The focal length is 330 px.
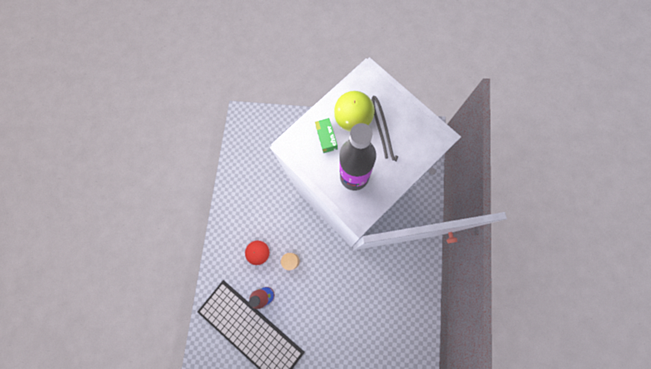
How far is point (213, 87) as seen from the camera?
1983 millimetres

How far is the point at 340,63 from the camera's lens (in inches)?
77.92

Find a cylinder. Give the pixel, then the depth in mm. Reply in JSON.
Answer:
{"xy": [289, 261], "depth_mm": 1071}

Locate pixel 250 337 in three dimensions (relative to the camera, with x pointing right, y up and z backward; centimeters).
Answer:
(-24.2, -49.2, -106.4)

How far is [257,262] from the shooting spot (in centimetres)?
107.0

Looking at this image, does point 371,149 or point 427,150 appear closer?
point 371,149

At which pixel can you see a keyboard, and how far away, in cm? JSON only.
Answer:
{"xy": [249, 330], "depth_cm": 106.9}

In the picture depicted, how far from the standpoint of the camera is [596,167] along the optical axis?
177.2cm

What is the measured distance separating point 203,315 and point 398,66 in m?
1.653

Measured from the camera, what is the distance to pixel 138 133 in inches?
76.33

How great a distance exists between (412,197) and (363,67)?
57.7 centimetres

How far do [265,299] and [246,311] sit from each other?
14.4cm

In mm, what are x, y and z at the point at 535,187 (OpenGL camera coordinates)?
(1124, -14, -1763)

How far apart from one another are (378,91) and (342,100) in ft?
0.386

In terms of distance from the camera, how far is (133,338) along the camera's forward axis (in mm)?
1687

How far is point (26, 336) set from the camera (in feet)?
5.624

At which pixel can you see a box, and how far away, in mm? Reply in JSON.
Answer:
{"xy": [326, 135], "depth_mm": 658}

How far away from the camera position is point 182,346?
166.9 cm

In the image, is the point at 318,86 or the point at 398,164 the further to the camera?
the point at 318,86

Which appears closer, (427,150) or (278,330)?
(427,150)
